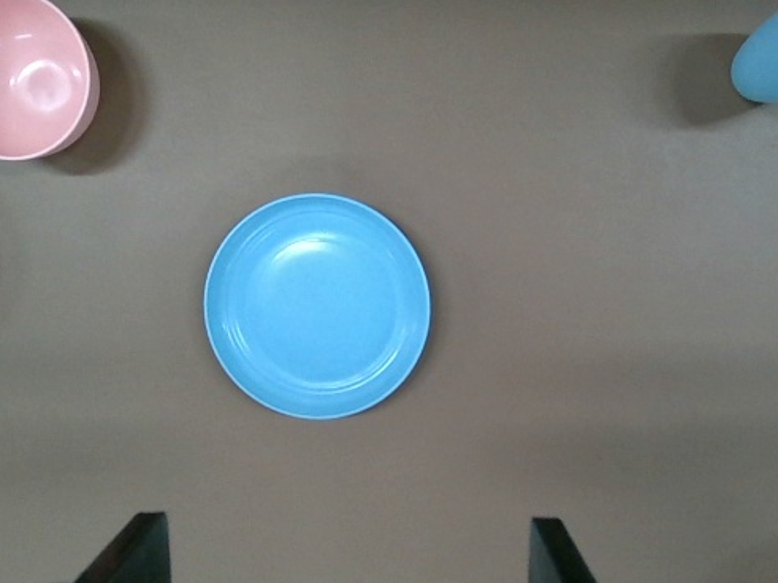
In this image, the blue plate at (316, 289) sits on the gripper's left.
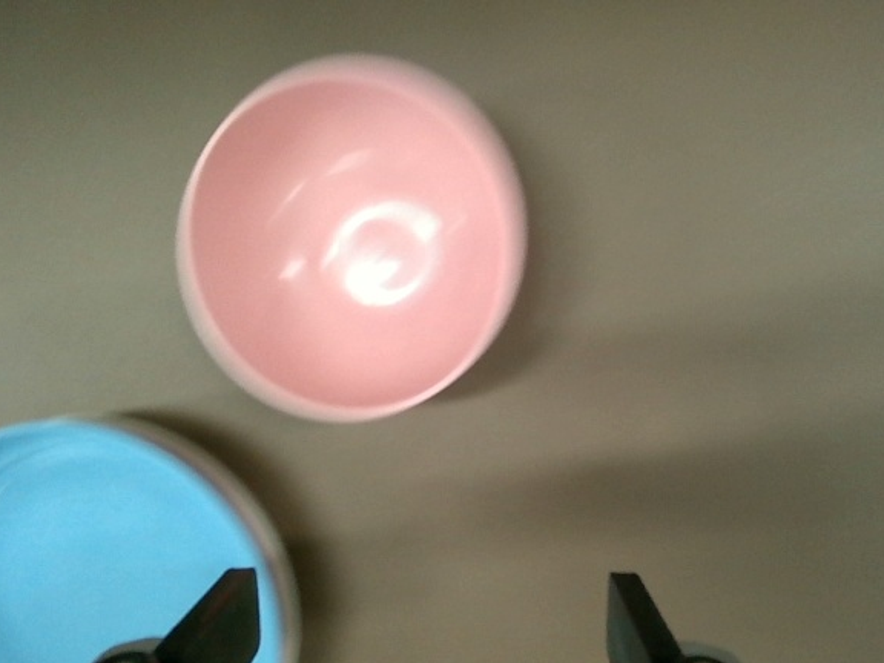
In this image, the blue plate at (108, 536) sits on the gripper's left.
